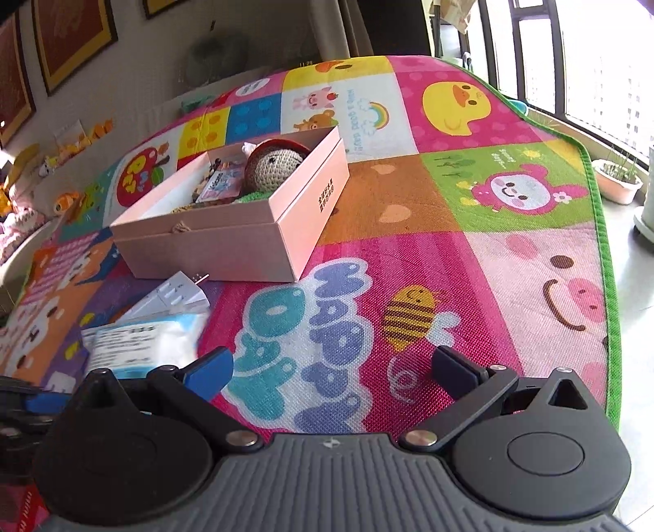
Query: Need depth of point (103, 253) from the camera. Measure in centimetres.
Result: 37.5 cm
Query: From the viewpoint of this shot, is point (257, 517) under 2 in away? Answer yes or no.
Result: yes
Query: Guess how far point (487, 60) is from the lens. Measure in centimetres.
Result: 252.1 cm
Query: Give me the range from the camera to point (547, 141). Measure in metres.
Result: 0.332 m
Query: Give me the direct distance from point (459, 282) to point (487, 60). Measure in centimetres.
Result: 383.6 cm
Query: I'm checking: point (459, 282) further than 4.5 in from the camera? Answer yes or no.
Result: yes
